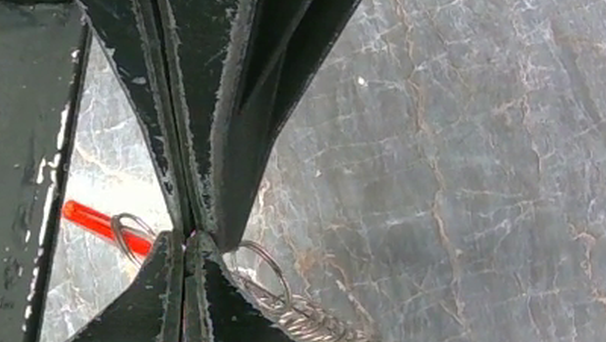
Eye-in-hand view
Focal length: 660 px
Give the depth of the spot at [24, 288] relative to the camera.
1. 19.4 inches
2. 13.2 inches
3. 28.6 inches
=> 2.
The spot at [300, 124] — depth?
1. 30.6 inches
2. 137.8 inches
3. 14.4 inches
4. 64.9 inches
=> 3.
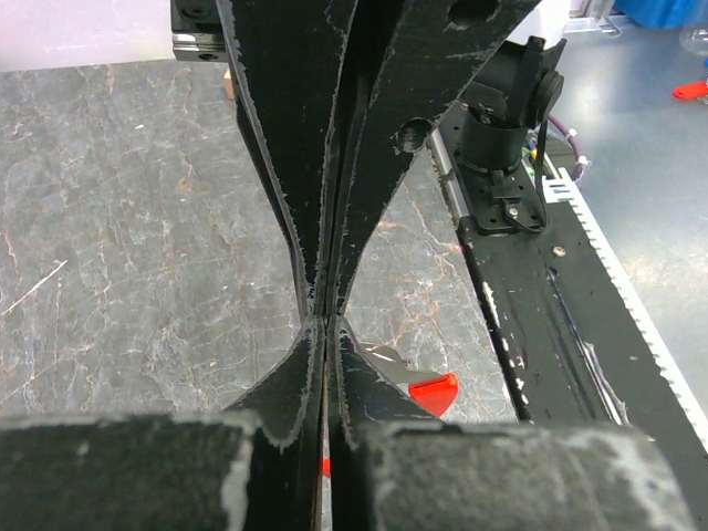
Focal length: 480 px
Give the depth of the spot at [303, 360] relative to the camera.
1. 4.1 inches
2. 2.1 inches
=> 1.
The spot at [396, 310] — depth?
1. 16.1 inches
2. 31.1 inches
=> 1.
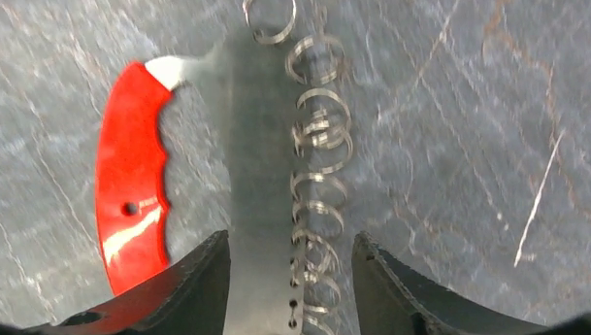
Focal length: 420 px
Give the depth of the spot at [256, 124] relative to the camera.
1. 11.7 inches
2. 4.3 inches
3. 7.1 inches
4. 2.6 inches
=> 3.
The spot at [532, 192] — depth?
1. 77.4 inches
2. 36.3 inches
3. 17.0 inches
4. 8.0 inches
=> 4.
